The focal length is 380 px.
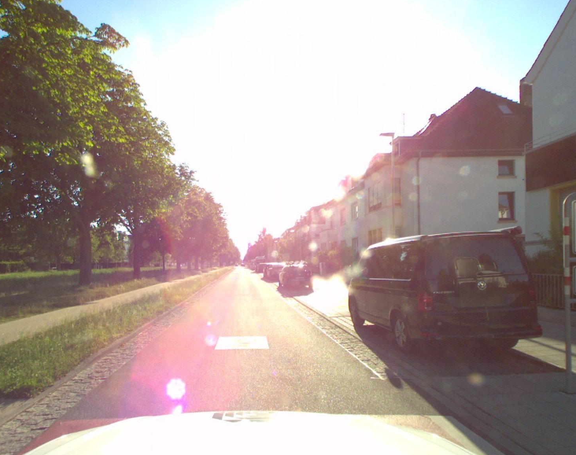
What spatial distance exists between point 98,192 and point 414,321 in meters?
18.1

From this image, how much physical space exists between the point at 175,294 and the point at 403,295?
36.6 feet

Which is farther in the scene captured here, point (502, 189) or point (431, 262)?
point (502, 189)

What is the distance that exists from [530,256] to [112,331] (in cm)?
752

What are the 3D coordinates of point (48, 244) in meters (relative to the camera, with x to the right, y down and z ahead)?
(-41.75, 2.83, 61.65)

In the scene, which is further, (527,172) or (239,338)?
(527,172)

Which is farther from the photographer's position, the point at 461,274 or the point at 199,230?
the point at 199,230

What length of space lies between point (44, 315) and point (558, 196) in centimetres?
1535

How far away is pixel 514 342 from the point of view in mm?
6602

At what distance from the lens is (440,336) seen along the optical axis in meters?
5.92

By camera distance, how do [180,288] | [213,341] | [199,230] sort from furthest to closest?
1. [199,230]
2. [180,288]
3. [213,341]

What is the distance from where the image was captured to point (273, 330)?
868 centimetres

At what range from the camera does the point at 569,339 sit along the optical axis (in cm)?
732

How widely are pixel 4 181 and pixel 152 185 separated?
6.43 meters

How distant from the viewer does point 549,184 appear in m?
12.2

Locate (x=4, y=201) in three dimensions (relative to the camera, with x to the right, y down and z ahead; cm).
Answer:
(-1004, -93, 1248)

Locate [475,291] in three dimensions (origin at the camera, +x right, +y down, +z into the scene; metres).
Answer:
(2.75, 0.96, 6.05)

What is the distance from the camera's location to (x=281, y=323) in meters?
9.67

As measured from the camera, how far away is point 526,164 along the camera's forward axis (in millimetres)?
13167

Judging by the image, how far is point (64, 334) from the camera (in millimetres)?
6867

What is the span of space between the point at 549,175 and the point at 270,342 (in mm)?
9727

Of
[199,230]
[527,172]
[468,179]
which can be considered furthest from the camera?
[199,230]

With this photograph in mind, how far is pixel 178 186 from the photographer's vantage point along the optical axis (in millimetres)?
19108
